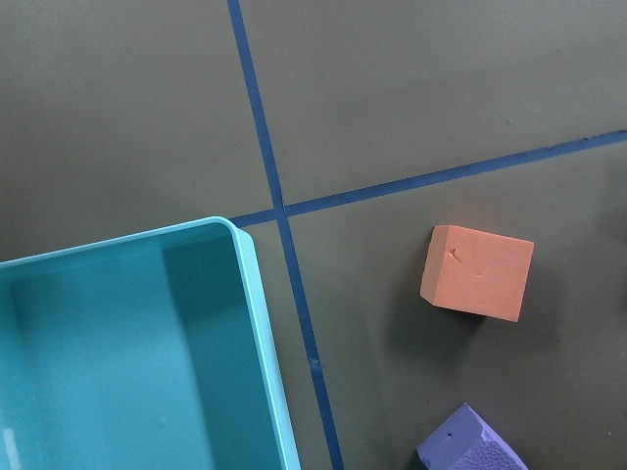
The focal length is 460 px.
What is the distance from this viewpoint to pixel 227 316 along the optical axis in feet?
1.300

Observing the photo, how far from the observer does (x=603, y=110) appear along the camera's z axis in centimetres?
38.4

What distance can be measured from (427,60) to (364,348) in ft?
0.829

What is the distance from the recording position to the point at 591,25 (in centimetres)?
38.3

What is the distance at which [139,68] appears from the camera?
0.397 m

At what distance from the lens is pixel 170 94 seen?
39.6 centimetres

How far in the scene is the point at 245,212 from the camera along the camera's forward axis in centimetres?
39.6

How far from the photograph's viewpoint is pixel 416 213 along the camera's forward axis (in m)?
0.391

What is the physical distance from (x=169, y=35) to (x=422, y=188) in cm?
25.6

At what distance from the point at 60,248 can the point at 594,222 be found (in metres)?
0.463

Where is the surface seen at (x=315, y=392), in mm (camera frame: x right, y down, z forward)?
(2, 135, 397)

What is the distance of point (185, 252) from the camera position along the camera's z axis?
39.7cm

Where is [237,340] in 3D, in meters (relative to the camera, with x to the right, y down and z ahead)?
(-0.066, 0.089, 0.396)

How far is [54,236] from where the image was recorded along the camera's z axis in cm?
40.2

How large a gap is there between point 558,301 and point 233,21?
1.209 feet

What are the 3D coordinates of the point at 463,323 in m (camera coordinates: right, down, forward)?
(0.129, 0.074, 0.392)

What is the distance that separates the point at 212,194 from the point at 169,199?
0.122 ft

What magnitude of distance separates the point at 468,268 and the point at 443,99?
0.498 feet
